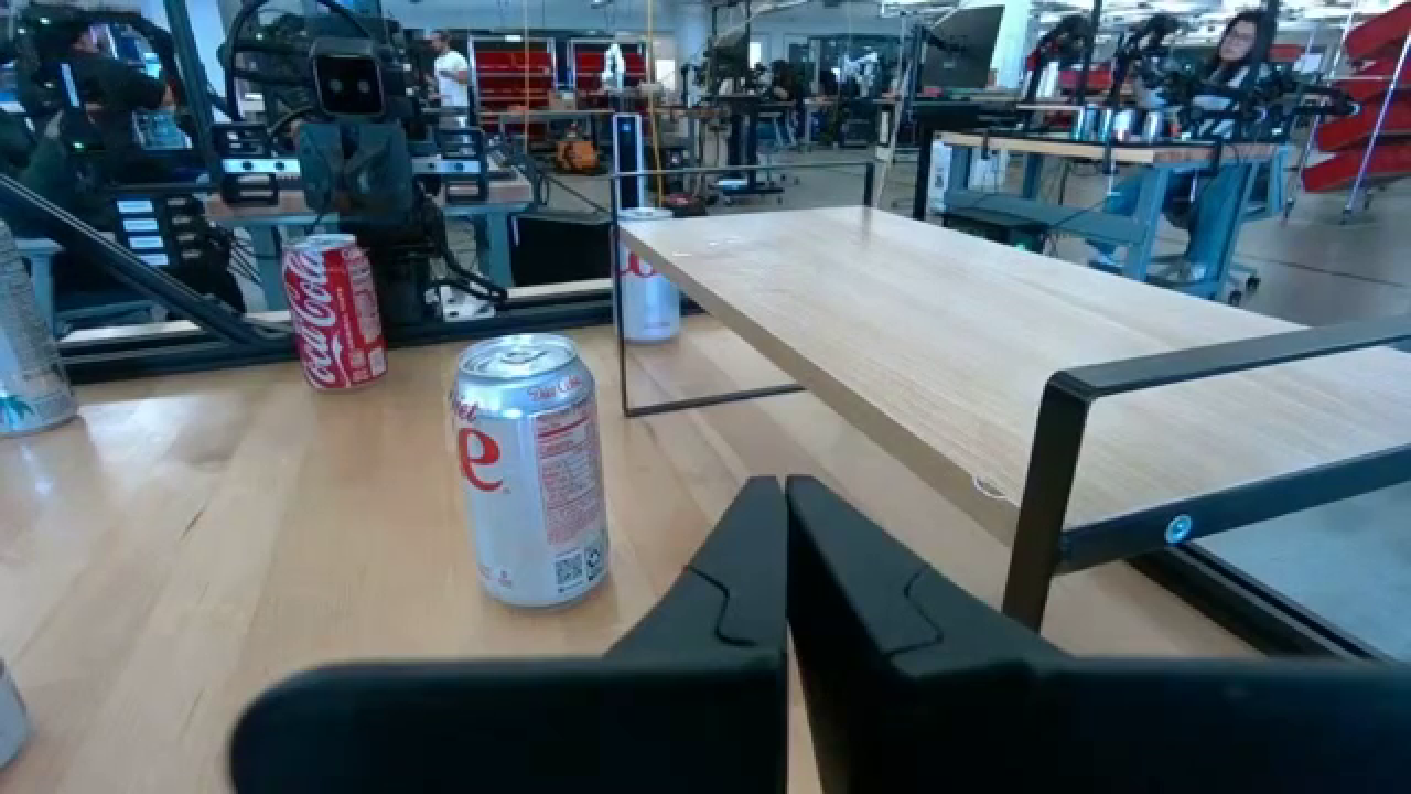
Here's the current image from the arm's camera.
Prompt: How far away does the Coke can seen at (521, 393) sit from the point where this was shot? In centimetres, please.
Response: That's 30.0 cm.

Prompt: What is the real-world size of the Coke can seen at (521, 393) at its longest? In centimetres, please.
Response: About 12.6 cm, I think.

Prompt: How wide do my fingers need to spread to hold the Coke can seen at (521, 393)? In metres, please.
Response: Something like 0.062 m.

